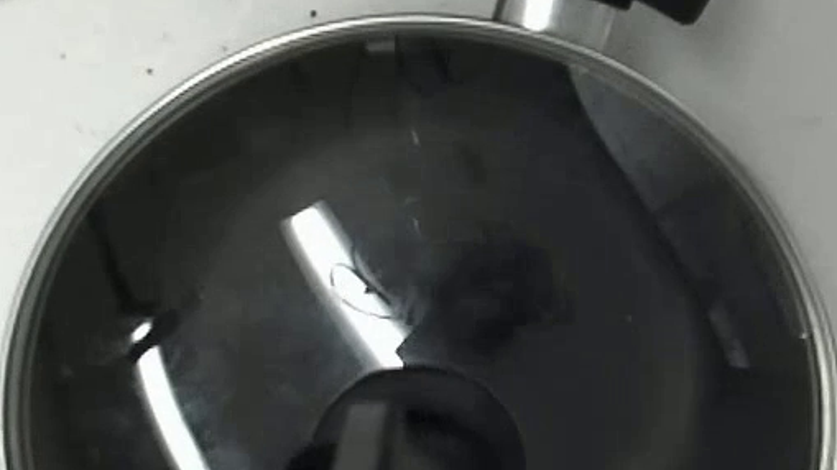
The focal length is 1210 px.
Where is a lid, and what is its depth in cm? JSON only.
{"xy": [423, 199], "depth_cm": 43.2}
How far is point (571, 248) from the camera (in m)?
0.42
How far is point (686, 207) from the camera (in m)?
0.39
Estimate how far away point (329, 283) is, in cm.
44.4
